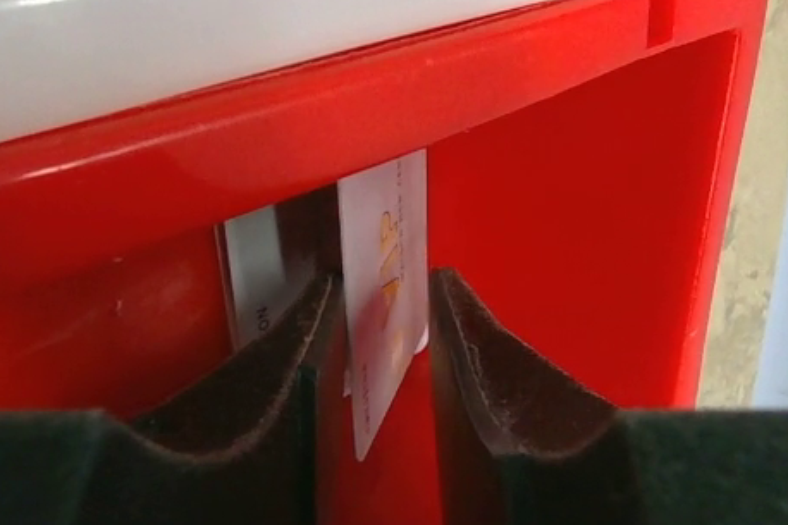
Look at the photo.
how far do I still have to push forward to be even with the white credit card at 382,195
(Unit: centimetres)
1.2 cm
